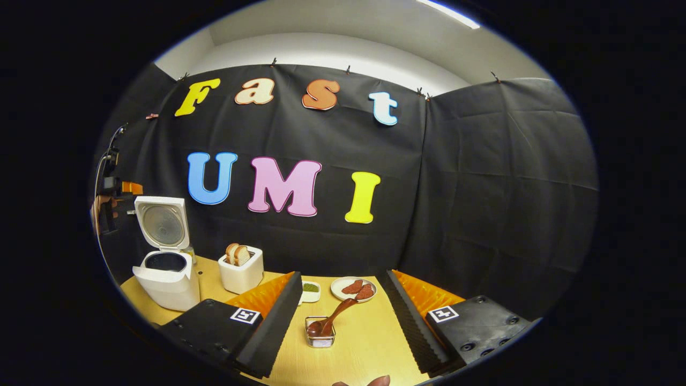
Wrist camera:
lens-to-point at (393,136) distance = 0.954 m.
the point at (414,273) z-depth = 0.837 m.
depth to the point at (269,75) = 0.730 m.
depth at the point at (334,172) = 0.851 m.
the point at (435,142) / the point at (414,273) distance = 0.942 m.
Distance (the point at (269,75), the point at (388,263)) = 1.512 m.
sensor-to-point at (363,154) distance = 0.892 m.
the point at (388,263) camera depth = 0.926 m.
